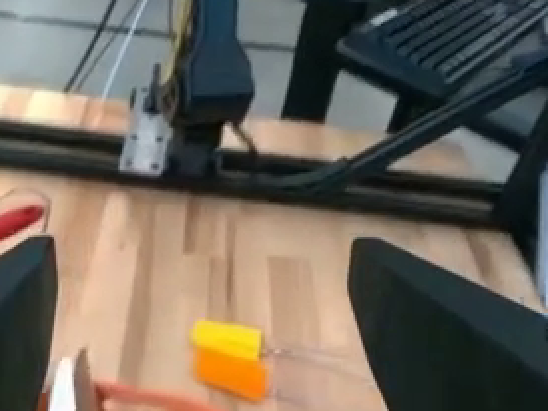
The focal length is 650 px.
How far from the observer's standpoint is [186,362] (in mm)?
559

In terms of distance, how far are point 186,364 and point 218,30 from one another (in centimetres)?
31.4

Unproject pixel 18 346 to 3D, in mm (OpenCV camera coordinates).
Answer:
(-33, 19, 81)

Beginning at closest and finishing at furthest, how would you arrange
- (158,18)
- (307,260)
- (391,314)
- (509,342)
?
(509,342)
(391,314)
(307,260)
(158,18)

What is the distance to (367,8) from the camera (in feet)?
3.126

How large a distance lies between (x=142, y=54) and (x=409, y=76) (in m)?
2.016

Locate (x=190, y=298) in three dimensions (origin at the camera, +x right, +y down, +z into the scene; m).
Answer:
(-0.081, 0.087, 0.612)

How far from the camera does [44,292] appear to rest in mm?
92

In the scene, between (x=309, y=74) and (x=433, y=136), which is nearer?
(x=433, y=136)

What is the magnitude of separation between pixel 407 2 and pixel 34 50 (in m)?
2.007

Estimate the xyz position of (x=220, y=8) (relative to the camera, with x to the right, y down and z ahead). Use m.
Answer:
(-0.053, -0.191, 0.619)

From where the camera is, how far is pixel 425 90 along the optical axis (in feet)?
2.906

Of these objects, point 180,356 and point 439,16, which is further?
point 439,16

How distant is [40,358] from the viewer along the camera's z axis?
0.094 m

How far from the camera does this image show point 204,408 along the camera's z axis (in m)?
0.434

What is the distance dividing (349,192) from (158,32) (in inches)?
92.79

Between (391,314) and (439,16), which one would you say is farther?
(439,16)

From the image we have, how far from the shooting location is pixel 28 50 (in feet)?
8.473

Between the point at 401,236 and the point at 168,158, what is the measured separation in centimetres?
27.0

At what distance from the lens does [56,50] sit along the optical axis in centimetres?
262.6

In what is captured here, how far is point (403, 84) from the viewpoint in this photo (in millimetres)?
911

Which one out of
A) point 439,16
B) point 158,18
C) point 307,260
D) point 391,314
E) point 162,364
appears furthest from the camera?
point 158,18

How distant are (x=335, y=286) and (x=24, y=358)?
0.592 m
